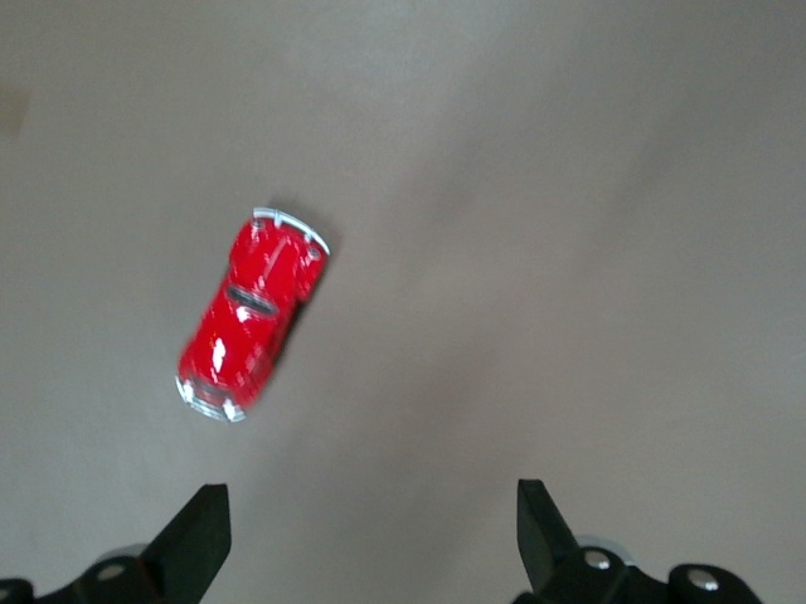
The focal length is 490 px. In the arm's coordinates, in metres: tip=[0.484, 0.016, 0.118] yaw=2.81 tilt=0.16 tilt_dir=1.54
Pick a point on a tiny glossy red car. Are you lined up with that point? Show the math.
Tiny glossy red car: at (278, 257)
Spot straight below the gripper: (378, 365)
Error right in the image ≈ -0.047 m
Error up in the image ≈ 0.066 m
Image right, in the arm's axes = (cos(yaw), sin(yaw)) = (cos(2.81), sin(2.81)) = (-0.946, 0.326)
Image up, in the arm's axes = (-sin(yaw), cos(yaw)) = (-0.326, -0.946)
Move = error right × image right + error up × image up = -0.047 × (-0.946, 0.326) + 0.066 × (-0.326, -0.946) = (0.023, -0.078) m
Target = tip + move = (0.484, 0.016) + (0.023, -0.078) = (0.507, -0.062) m
Distance to move = √(0.023² + (-0.078)²) = 0.081 m
Lined up (within 0.02 m)? 0.081 ≥ 0.02, so no
